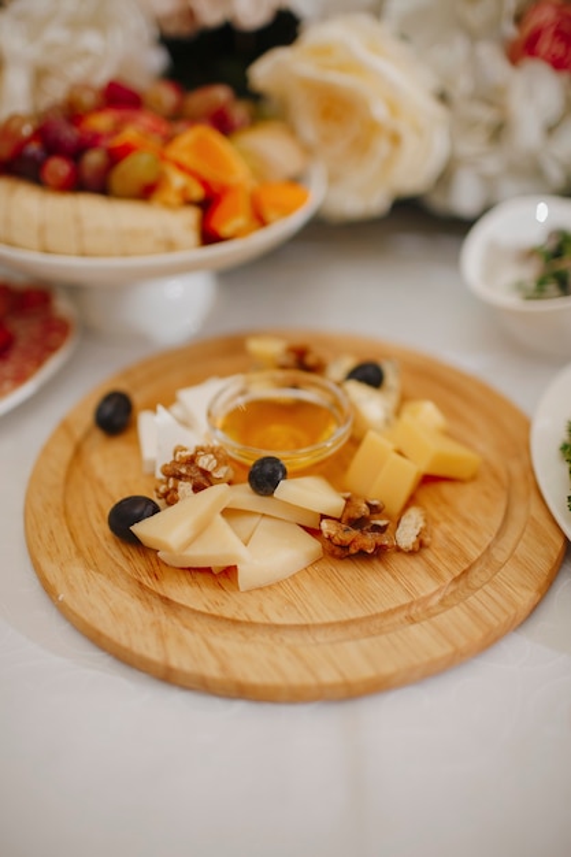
From one end to the other, the clear glass bowl at 281,418 is roughly 8.8 cm.
The wooden serving platter at 321,598 and the clear glass bowl at 281,418 sit about 14.8 cm from each other.
The longest side of the wooden serving platter at 321,598 is approximately 28.4 cm.
Tip to tip, the yellow cheese cube at 434,451 measures about 5.5 cm.
The true width of the yellow cheese cube at 434,451 is 2.5 cm.
